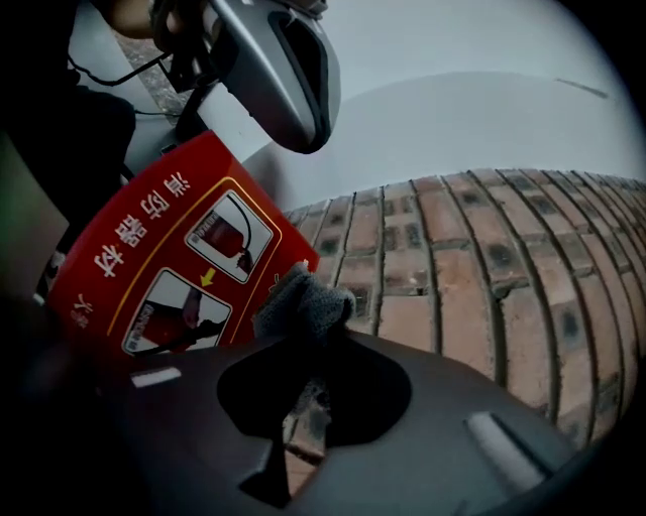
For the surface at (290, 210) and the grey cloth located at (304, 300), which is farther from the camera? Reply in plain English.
I think the surface at (290, 210).
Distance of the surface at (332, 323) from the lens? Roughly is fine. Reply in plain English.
The camera is 10 cm from the surface at (332, 323).
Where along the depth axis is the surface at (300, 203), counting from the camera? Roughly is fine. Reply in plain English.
Approximately 40 cm.
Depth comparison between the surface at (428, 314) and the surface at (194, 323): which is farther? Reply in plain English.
I think the surface at (428, 314).
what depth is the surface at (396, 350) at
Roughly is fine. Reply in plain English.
About 6 cm from the camera.
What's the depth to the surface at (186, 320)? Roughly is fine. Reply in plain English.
Around 8 cm.
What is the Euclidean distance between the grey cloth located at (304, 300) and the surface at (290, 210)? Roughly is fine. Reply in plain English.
I'd say 37 cm.
